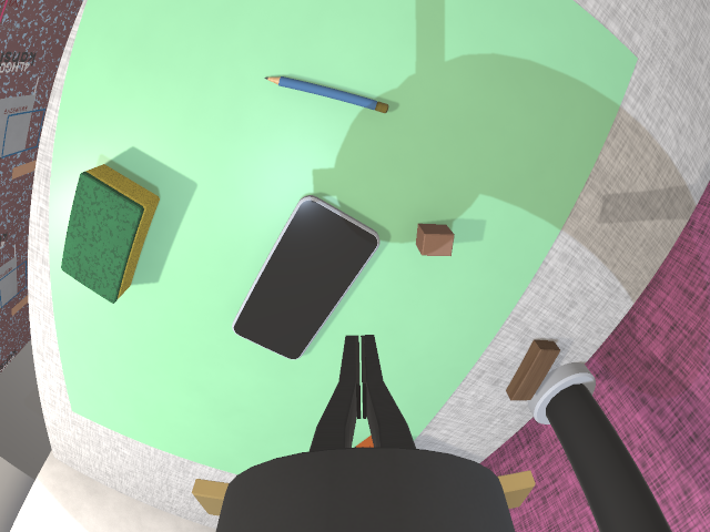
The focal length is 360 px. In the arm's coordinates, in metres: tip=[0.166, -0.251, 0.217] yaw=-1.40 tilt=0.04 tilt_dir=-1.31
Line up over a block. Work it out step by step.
Block: pixel (434, 239)
Where the gripper would land: (350, 241)
Gap right in the image: about 0.061 m
Gap up in the image: about 0.005 m
Image right, in the arm's axes = (cos(yaw), sin(yaw)) = (cos(-1.40), sin(-1.40)) = (0.170, -0.985)
Image up, in the arm's axes = (-sin(yaw), cos(yaw)) = (0.985, 0.170)
Move = gap right * image right + gap up * image up = 0.061 * (0.170, -0.985) + 0.005 * (0.985, 0.170) = (0.015, -0.059) m
Goal = tip + move = (0.166, -0.251) + (0.015, -0.059) = (0.181, -0.310) m
Length of the move = sqrt(0.015^2 + (-0.059)^2) = 0.061 m
Already lined up (within 0.02 m)? 0.061 >= 0.02, so no
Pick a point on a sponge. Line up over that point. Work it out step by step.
Sponge: pixel (107, 231)
Where the gripper would land: (350, 241)
Gap right in the image: about -0.185 m
Gap up in the image: about 0.032 m
Image right, in the arm's axes = (cos(yaw), sin(yaw)) = (cos(-1.40), sin(-1.40)) = (0.170, -0.985)
Image up, in the arm's axes = (-sin(yaw), cos(yaw)) = (0.985, 0.170)
Move = gap right * image right + gap up * image up = -0.185 * (0.170, -0.985) + 0.032 * (0.985, 0.170) = (0.000, 0.188) m
Goal = tip + move = (0.166, -0.251) + (0.000, 0.188) = (0.166, -0.063) m
Length of the move = sqrt(0.000^2 + 0.188^2) = 0.188 m
Already lined up (within 0.02 m)? 0.188 >= 0.02, so no
